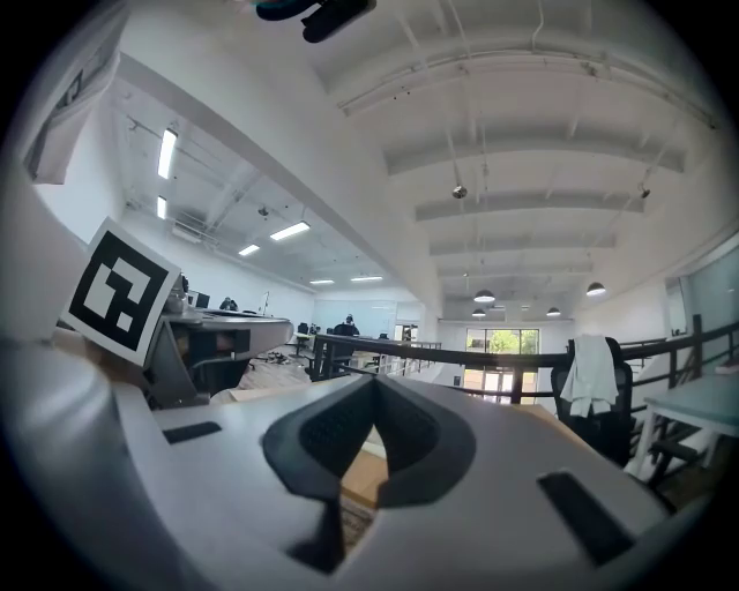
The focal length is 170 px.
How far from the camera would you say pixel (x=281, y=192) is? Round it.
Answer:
around 307cm
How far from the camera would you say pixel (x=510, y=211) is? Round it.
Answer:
around 269cm
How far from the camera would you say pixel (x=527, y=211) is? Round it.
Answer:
around 268cm
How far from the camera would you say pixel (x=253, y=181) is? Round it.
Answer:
around 262cm
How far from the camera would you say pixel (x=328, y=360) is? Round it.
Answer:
around 145cm
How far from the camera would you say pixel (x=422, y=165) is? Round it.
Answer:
around 222cm
